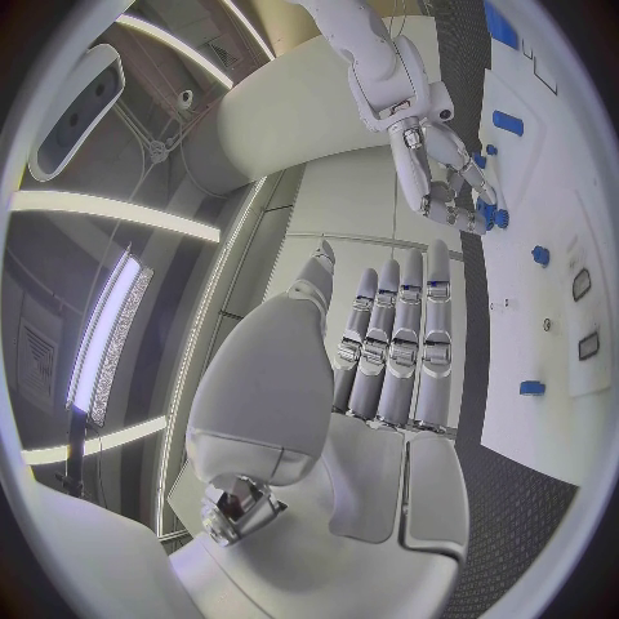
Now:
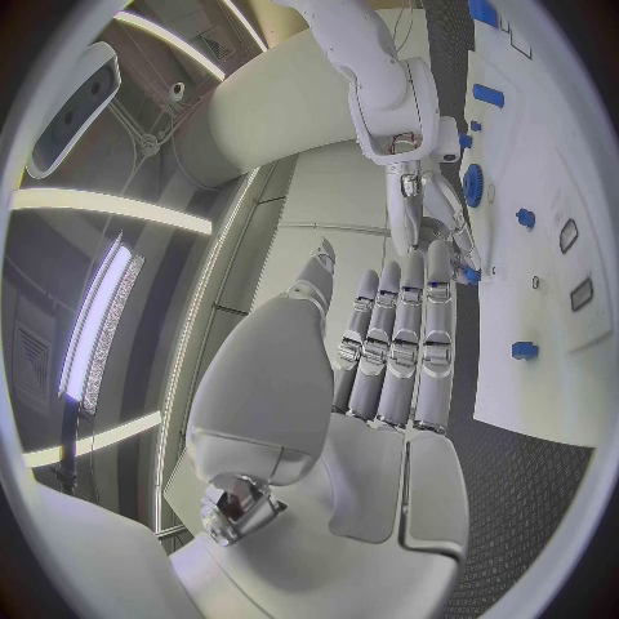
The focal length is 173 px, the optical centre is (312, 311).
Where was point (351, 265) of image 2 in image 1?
[358, 275]
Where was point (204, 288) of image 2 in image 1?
[211, 294]
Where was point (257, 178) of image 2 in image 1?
[264, 186]
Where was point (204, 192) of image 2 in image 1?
[212, 200]
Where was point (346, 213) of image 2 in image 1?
[353, 223]
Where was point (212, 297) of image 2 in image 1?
[219, 303]
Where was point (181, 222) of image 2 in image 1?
[189, 229]
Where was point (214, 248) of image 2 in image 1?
[222, 255]
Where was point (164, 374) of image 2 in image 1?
[170, 379]
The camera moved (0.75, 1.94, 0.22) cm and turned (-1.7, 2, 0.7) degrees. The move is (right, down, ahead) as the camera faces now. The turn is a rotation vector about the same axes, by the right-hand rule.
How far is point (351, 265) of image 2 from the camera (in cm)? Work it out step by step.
Same point in image 1: (358, 275)
Lens distortion: too large to triangulate
Depth: about 106.0 cm
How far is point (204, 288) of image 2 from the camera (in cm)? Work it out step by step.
Same point in image 1: (211, 294)
Lens distortion: too large to triangulate
Depth: about 160.3 cm
